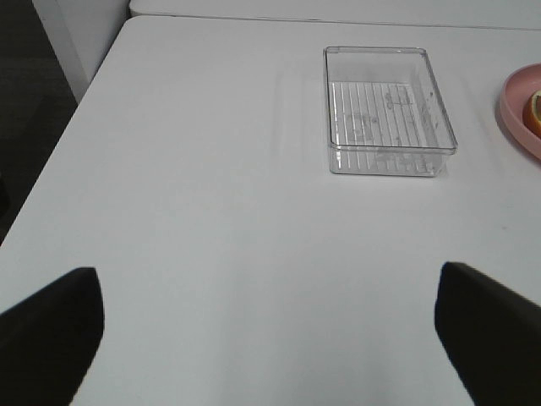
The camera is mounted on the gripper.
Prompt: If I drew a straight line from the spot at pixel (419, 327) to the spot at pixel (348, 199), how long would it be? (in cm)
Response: approximately 14.7 centimetres

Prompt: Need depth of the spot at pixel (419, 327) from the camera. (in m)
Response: approximately 0.361 metres

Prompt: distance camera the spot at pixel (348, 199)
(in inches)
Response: approximately 17.8 inches

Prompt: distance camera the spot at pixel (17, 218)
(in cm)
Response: approximately 43.1 centimetres

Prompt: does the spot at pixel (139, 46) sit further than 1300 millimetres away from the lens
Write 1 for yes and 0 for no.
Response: 0

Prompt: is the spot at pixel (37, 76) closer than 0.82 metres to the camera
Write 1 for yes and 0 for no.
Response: 0

